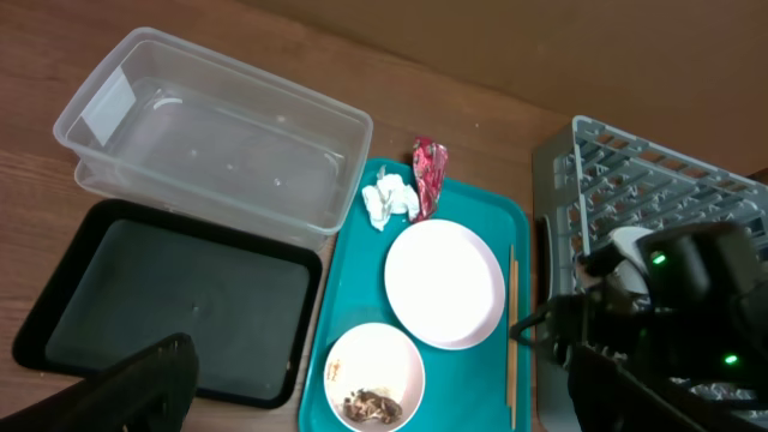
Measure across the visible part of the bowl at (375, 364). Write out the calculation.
Real span: about 11.9 cm
Edge pixels: (324, 377), (424, 377)
Span in pixels = 424 - 324 = 100 px
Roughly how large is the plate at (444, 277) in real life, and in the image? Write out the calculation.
Real span: about 18.3 cm
Edge pixels: (445, 221), (445, 348)
Span in pixels = 348 - 221 = 127 px
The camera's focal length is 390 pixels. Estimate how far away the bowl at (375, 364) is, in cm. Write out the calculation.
Distance = focal length * real span / span in pixels = 390 * 11.9 / 100 = 46.4 cm
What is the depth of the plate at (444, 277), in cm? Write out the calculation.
Distance = focal length * real span / span in pixels = 390 * 18.3 / 127 = 56.2 cm
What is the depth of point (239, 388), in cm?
44.0
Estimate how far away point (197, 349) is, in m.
0.441
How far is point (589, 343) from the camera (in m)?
0.357
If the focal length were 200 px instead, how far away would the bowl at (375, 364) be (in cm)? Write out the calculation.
Distance = focal length * real span / span in pixels = 200 * 11.9 / 100 = 23.8 cm
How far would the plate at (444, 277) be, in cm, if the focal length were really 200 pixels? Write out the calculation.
Distance = focal length * real span / span in pixels = 200 * 18.3 / 127 = 28.8 cm
